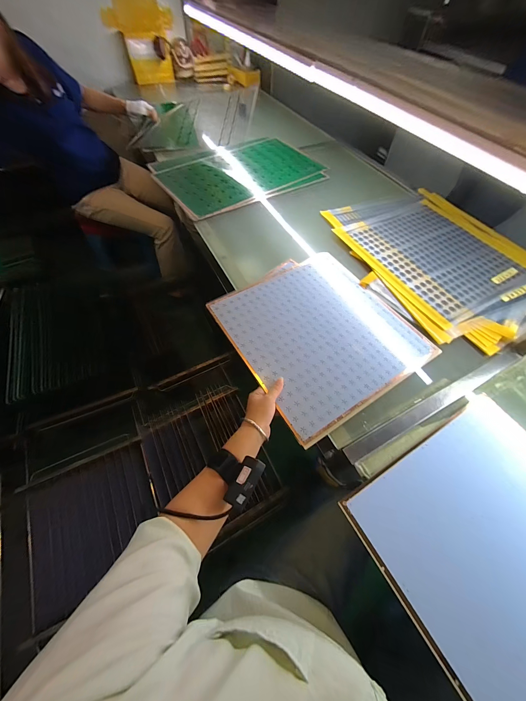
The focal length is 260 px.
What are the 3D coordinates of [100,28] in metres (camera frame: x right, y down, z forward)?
(-0.798, -1.582, 1.281)

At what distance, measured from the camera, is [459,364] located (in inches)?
22.68

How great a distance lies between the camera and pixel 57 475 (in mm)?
860

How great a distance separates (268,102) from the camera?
1.483 meters

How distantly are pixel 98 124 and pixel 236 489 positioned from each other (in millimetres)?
1681

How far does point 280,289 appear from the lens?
669 millimetres

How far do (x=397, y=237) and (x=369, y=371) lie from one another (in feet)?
1.572

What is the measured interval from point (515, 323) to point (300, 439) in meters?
0.598

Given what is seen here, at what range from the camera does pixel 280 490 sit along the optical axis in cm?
90.4

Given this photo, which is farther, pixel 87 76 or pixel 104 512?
pixel 87 76

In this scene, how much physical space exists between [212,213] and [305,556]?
92.5cm

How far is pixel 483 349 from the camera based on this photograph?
1.956ft

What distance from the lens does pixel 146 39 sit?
4.339ft

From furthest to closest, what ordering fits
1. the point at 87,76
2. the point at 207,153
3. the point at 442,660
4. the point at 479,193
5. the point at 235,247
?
the point at 87,76 → the point at 207,153 → the point at 479,193 → the point at 235,247 → the point at 442,660

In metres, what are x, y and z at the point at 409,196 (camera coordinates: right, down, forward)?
(0.509, -0.535, 0.905)

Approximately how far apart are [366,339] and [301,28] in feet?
5.349

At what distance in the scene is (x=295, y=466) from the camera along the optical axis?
1006 mm

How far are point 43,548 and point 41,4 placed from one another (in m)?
2.222

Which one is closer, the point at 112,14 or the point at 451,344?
the point at 451,344

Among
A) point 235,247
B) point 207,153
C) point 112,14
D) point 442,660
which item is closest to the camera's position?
point 442,660

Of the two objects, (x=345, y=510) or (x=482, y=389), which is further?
(x=482, y=389)

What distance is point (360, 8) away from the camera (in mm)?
1295

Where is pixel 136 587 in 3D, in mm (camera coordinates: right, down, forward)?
(-109, 206, 227)
